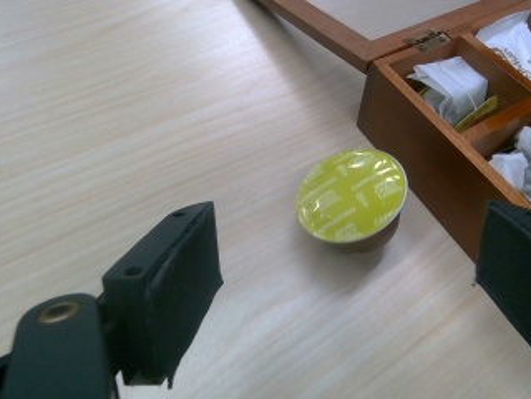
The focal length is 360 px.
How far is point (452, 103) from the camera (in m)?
0.189
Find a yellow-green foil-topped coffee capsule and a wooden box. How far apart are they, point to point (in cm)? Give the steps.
Yellow-green foil-topped coffee capsule: at (350, 197), depth ~ 16.7 cm
Wooden box: at (442, 153), depth ~ 17.7 cm
Gap in the image plane ~ 5.1 cm
Depth gap = 17.7 - 16.7 = 1.0 cm
Distance = sqrt(gap in the image plane**2 + depth gap**2) = sqrt(5.1**2 + 1.0**2) = 5.2 cm
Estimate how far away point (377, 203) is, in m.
0.162
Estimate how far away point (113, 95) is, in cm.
23.7
